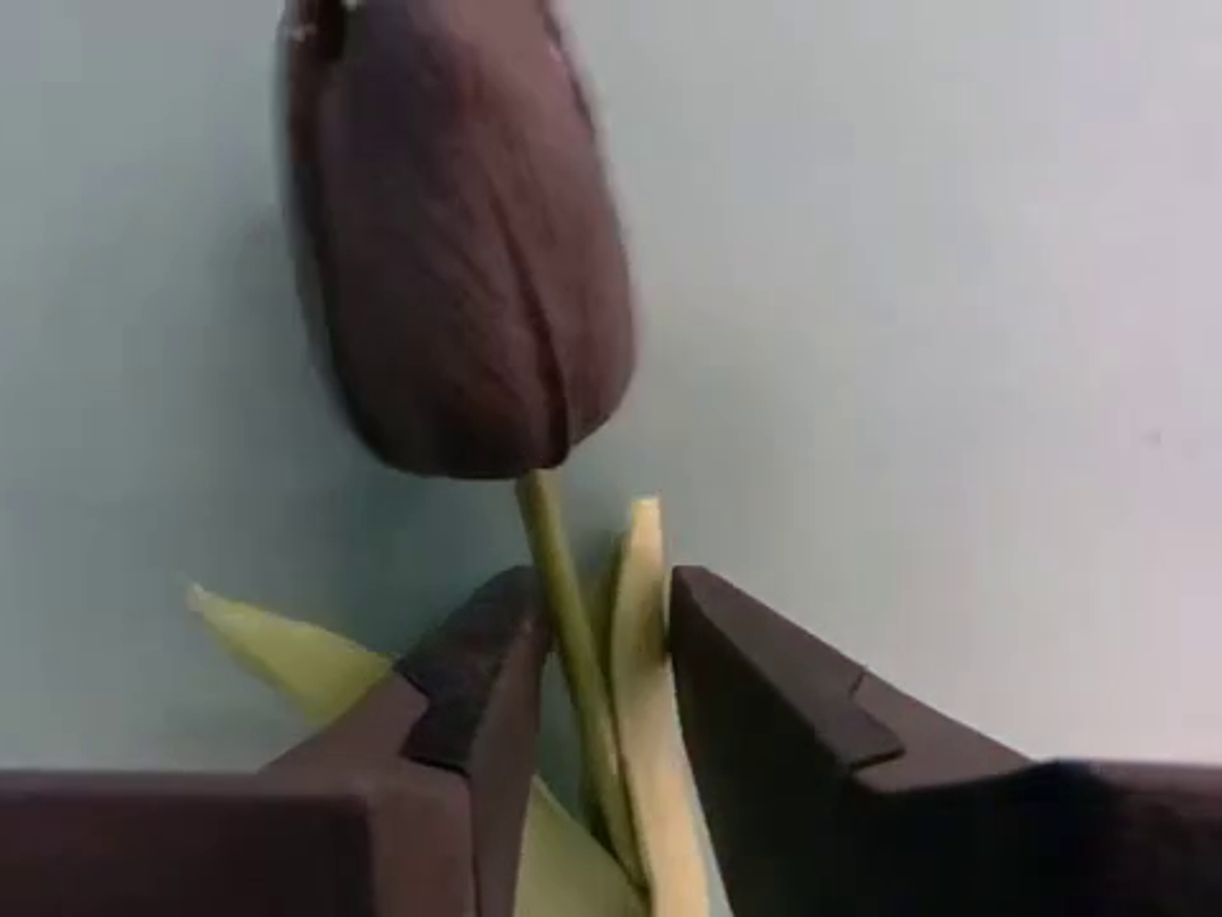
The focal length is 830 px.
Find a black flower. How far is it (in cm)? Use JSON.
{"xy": [456, 233], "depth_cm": 6.3}
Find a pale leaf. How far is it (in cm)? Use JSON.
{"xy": [637, 666], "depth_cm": 9.7}
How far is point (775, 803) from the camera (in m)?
0.07
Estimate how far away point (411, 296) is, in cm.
6.6
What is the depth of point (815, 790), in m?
0.06
